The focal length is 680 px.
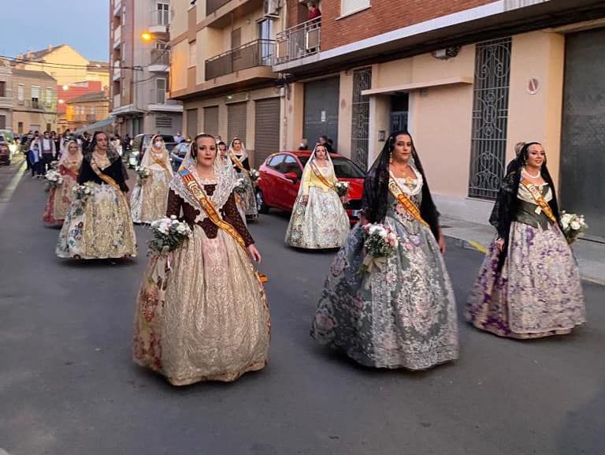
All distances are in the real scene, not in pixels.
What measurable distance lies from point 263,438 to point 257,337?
39.7 inches

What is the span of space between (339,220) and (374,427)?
22.5 ft

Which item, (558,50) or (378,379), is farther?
(558,50)

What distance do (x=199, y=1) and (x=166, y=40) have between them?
16664 millimetres

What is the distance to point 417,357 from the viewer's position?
16.3ft

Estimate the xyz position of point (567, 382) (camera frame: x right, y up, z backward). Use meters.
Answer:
(1.98, -1.15, -5.05)

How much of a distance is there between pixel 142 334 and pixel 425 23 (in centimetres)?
1131

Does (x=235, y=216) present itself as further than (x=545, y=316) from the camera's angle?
No

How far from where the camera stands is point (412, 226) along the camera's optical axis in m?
5.20

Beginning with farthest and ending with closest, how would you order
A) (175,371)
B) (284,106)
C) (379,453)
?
(284,106)
(175,371)
(379,453)

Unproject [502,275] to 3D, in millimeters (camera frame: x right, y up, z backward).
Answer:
(1807, -435, -6129)

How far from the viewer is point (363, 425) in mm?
4191

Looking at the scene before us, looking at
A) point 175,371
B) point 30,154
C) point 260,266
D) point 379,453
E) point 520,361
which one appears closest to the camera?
point 379,453

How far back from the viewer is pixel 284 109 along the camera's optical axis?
23656 millimetres

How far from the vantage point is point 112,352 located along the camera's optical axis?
18.4 feet

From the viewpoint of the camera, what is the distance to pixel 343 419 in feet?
14.0

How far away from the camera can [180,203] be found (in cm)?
498

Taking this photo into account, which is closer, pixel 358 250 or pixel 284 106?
pixel 358 250

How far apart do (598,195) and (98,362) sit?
9.70 m

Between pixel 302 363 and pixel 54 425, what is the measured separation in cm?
194

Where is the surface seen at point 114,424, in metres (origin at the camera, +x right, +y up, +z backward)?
(-1.16, -1.22, -4.19)

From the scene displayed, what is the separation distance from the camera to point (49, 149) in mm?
27375

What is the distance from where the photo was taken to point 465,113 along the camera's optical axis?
14.5 m
